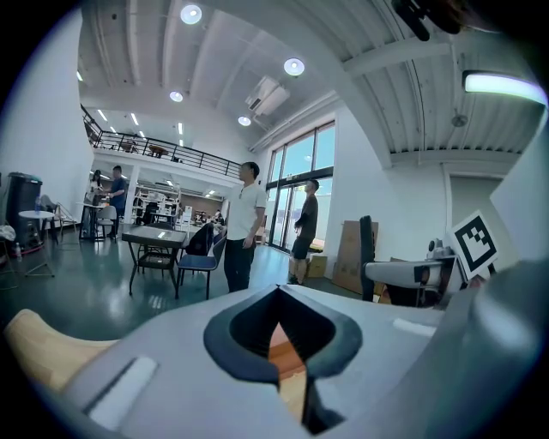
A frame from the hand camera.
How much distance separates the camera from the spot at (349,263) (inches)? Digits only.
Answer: 81.8
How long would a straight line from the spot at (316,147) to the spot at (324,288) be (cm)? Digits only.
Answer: 386.0
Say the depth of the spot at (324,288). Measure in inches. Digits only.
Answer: 79.5
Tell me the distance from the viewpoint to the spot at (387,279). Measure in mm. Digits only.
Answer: 130
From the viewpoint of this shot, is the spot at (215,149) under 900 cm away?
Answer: Yep
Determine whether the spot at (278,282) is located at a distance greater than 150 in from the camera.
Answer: Nope
